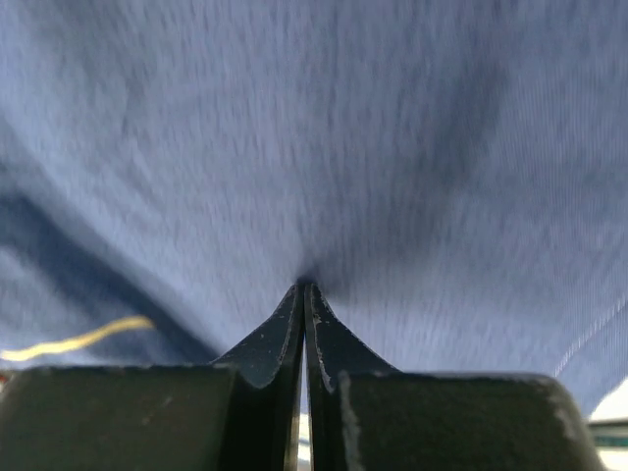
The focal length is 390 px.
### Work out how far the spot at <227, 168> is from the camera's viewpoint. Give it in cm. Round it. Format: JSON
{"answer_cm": 12}

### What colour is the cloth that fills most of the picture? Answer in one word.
Blue

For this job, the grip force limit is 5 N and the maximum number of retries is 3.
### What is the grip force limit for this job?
The grip force limit is 5 N.

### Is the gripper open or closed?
The gripper is closed, or very nearly so, with its fingertips together.

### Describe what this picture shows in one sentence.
A dark two-fingered gripper is at the bottom of the view, in front of a greyish-blue cloth with a yellow line on it at the left.

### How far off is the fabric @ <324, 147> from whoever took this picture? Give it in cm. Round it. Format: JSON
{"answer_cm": 10}

